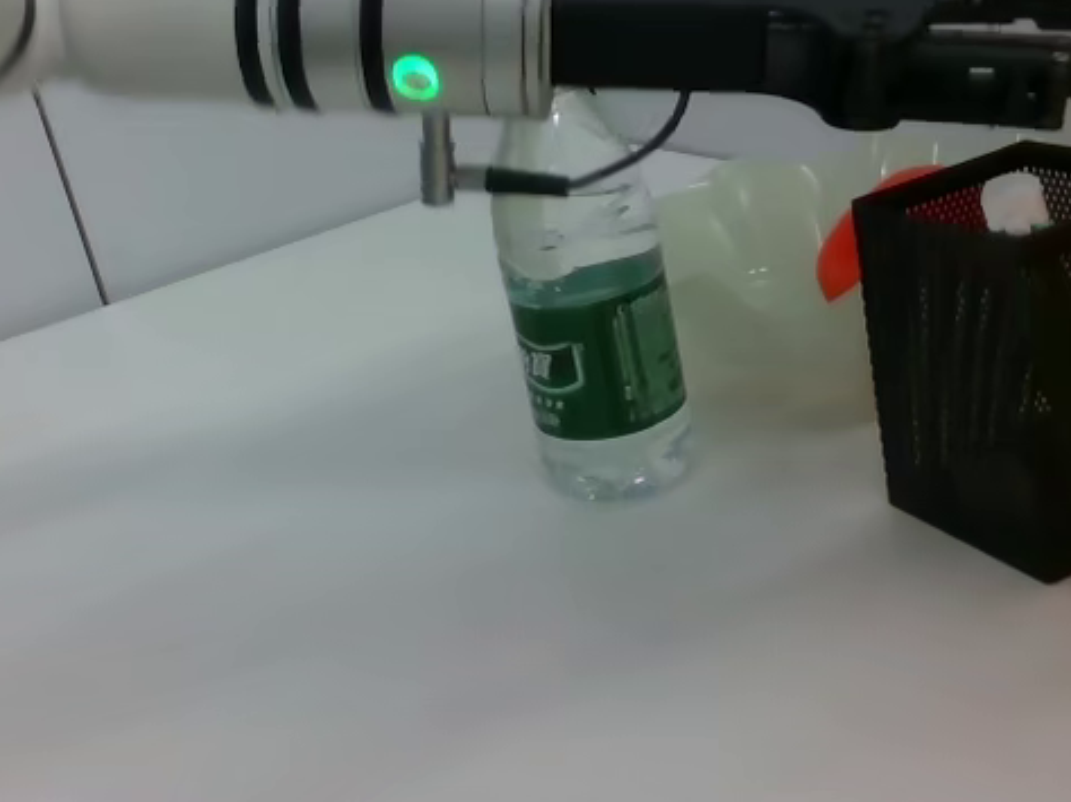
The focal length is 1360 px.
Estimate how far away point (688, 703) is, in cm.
40.3
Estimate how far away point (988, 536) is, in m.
0.43
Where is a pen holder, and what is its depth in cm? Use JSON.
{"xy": [1004, 340], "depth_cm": 39.9}
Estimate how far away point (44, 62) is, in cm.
44.0
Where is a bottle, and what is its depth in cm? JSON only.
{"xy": [584, 272], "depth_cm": 49.2}
